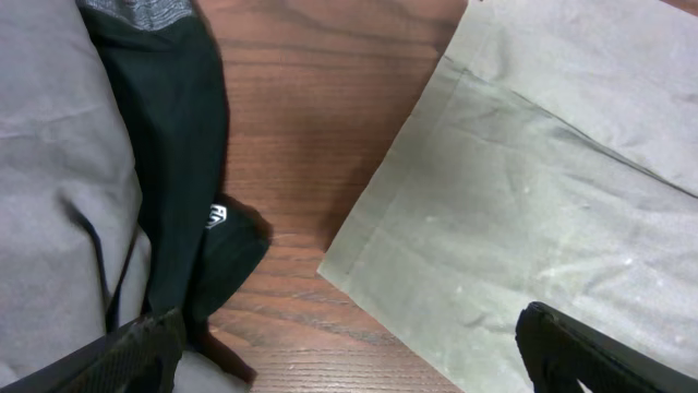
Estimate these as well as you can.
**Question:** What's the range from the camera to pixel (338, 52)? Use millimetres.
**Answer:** 261 millimetres

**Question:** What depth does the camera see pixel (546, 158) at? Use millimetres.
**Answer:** 237 millimetres

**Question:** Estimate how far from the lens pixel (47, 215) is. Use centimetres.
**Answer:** 17.2 centimetres

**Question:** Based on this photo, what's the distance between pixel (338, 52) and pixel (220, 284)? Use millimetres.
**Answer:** 181 millimetres

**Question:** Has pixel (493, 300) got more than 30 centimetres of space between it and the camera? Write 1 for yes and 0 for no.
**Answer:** 0

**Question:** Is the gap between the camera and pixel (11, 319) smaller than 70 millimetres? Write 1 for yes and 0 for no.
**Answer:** 0

